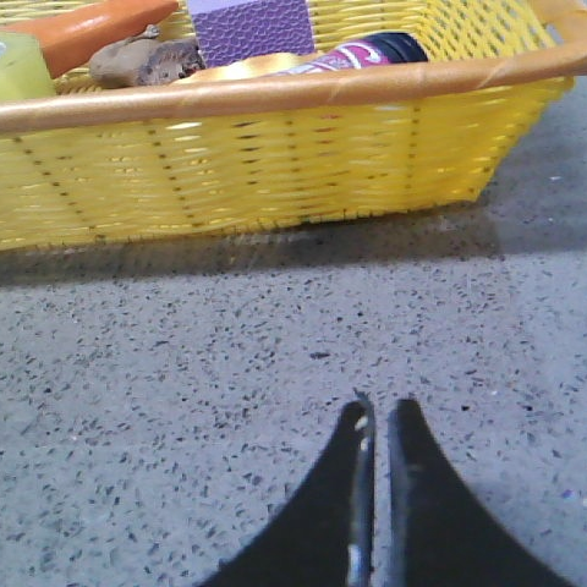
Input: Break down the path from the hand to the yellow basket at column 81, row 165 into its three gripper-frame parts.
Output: left by 93 millimetres, up by 37 millimetres, forward by 97 millimetres
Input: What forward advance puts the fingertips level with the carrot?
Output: 304 millimetres
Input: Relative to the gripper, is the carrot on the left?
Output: yes
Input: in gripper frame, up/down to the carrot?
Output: up by 81 millimetres
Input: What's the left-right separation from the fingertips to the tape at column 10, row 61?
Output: left by 165 millimetres
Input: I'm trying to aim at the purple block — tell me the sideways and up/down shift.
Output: left by 67 millimetres, up by 83 millimetres
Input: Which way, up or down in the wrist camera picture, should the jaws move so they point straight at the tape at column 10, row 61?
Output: up
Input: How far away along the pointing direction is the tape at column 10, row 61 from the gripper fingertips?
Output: 201 millimetres
